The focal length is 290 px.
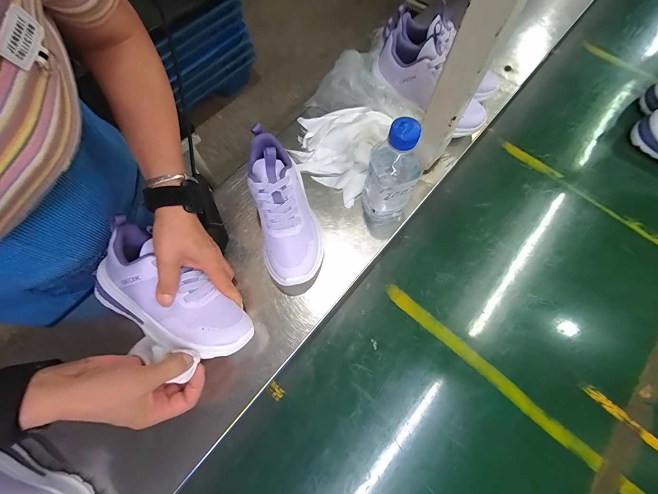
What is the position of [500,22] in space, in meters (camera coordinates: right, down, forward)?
(0.148, -0.194, 0.248)

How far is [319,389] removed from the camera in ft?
1.24

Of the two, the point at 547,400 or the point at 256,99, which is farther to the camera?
the point at 256,99

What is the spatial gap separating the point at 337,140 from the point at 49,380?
431mm

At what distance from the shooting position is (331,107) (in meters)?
0.50

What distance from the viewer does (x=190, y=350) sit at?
30.5 centimetres

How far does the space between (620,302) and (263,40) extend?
76.06 inches

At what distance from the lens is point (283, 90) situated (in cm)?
148.2

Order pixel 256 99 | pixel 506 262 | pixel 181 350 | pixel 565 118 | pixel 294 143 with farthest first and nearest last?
pixel 256 99 → pixel 565 118 → pixel 294 143 → pixel 506 262 → pixel 181 350

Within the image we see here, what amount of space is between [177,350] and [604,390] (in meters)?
0.53

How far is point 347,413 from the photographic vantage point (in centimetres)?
36.8

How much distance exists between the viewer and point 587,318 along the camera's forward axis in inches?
16.01

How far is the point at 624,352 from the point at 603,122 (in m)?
0.41

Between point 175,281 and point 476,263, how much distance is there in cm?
41.4

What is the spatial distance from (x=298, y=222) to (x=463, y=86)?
0.813ft

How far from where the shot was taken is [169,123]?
1.025ft

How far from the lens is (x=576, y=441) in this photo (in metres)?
0.36

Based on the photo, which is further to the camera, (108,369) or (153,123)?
(153,123)

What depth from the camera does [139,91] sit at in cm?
29.5

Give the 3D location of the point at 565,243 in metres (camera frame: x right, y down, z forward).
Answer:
(0.371, -0.005, 0.452)

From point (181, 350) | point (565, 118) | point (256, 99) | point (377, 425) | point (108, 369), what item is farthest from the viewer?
point (256, 99)

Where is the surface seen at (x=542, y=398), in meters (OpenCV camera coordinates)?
(0.279, 0.198, 0.376)

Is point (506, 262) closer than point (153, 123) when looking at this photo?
No
